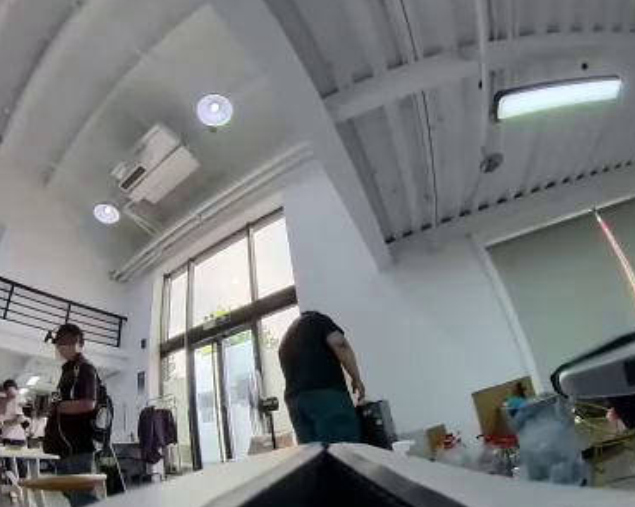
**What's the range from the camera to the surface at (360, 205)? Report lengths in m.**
roughly 2.23 m

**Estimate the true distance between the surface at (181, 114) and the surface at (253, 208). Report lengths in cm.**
roughly 224 cm

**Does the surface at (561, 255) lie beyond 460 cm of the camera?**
no

